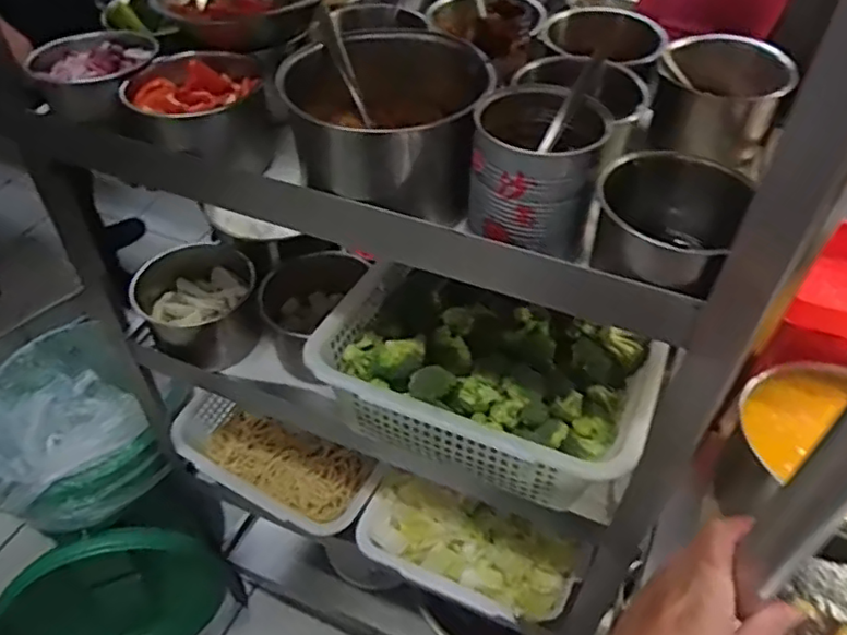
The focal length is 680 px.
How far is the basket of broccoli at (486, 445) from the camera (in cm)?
76.8
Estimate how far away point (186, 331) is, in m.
0.87
